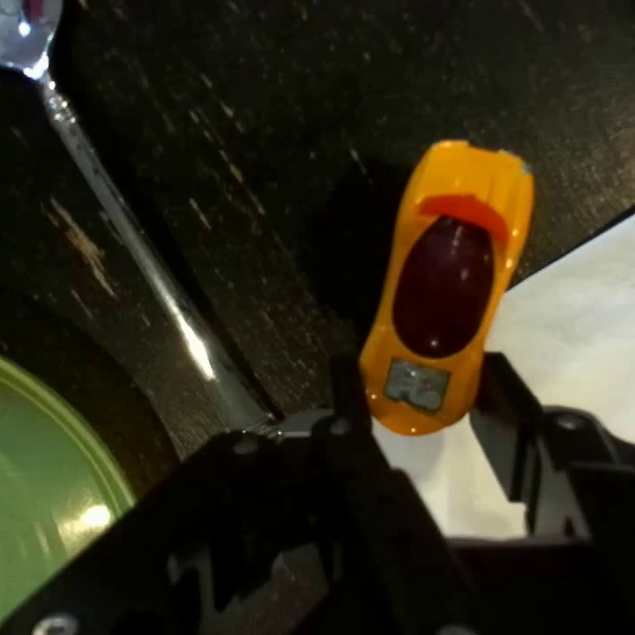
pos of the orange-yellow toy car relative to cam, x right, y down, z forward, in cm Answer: 3.8, -2.9, 14.8
